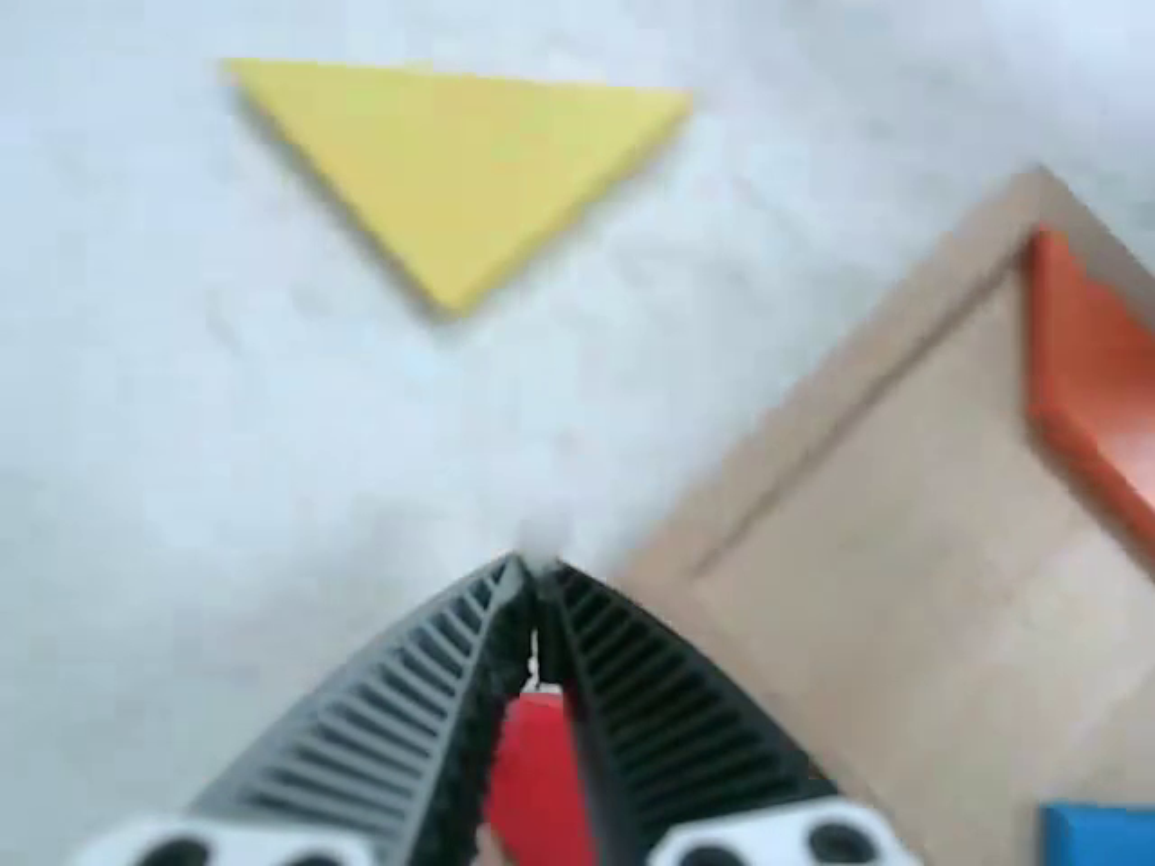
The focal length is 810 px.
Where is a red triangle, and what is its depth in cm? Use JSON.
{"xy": [1092, 350], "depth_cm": 15.8}
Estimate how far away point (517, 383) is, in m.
0.167
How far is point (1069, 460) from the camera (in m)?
0.162
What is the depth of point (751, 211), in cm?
17.0
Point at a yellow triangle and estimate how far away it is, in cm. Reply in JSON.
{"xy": [459, 170], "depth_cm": 16.2}
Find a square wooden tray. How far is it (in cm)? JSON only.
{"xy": [888, 563], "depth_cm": 16.1}
